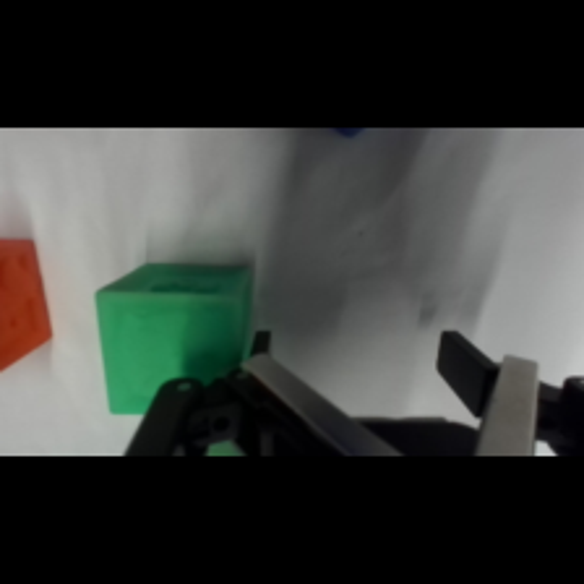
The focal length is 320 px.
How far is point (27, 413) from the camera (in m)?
0.182
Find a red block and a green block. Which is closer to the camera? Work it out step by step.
Red block: at (24, 324), depth ≈ 15.1 cm
Green block: at (160, 324), depth ≈ 11.7 cm
Compare the depths: 11.7 < 15.1
Answer: green block
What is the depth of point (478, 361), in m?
0.119
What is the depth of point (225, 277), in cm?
14.2
